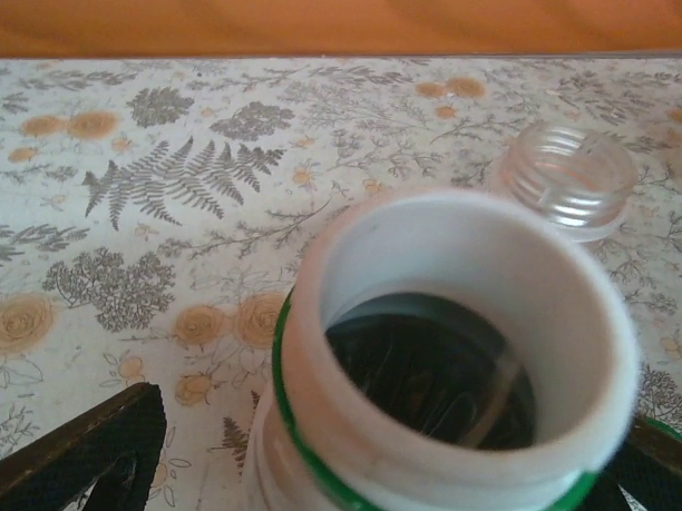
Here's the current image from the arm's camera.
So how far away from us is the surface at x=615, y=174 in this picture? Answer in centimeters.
Roughly 13.2 centimeters.
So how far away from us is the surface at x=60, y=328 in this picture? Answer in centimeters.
Roughly 25.6 centimeters.
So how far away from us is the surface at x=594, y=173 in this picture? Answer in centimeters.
Roughly 13.0 centimeters.
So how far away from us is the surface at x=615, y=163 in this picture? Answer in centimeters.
Roughly 13.4 centimeters.
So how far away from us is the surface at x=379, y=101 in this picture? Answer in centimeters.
Roughly 42.3 centimeters.
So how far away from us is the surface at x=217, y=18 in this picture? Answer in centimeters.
Roughly 46.9 centimeters.
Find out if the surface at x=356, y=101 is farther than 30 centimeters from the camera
Yes.
